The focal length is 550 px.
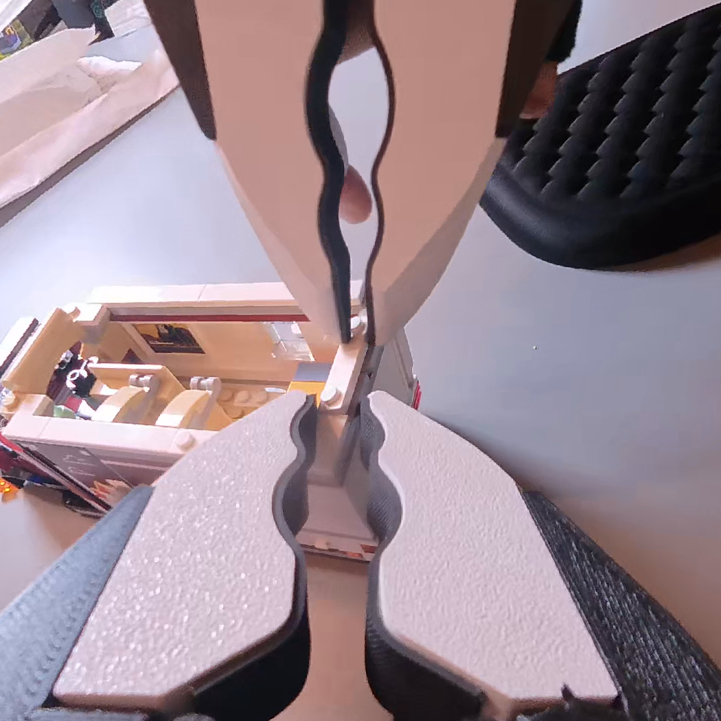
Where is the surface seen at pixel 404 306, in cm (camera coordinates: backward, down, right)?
(-14.3, -1.2, 1.1)

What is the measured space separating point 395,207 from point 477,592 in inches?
3.34

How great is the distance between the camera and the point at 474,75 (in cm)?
11.7

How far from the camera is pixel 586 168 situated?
0.254 meters

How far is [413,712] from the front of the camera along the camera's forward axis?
67 mm

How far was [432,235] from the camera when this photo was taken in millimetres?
129

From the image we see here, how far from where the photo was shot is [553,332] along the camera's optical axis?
225mm

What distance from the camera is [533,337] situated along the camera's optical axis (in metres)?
0.226

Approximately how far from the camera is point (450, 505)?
9.0cm

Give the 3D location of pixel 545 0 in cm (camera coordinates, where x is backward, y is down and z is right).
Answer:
(-11.1, -6.3, 3.3)

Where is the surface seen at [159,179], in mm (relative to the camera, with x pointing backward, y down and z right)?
(-399, -121, -140)

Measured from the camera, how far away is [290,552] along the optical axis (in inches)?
3.09

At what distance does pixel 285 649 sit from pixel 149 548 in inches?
1.07

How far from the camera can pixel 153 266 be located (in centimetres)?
33.2
